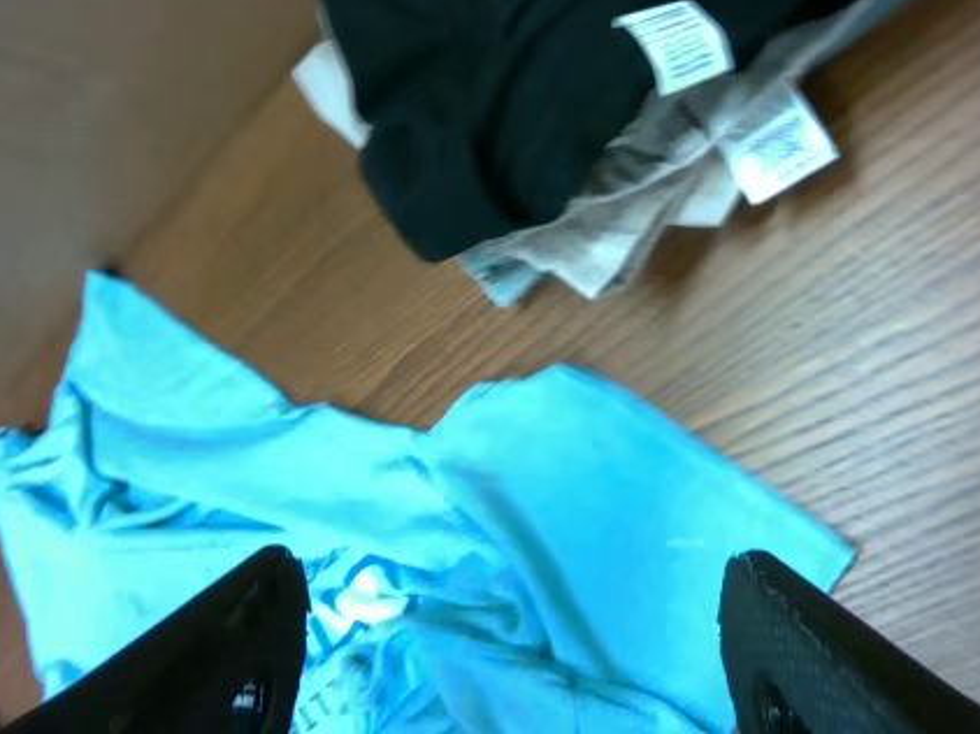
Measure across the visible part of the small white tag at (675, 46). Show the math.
Physical size: about 2.9 cm
Opposite edges: (660, 4), (690, 85)
Size in pixels = sqrt((690 - 660)^2 + (85 - 4)^2) = 86 px
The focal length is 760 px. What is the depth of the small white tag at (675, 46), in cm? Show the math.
Depth = focal length * physical size / size in pixels = 760 * 2.9 / 86 = 25.6 cm
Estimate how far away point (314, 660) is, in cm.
45.4
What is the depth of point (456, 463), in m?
0.42
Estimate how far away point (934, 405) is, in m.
0.29
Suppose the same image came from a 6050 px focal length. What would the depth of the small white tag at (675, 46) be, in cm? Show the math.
Depth = focal length * physical size / size in pixels = 6050 * 2.9 / 86 = 204.0 cm
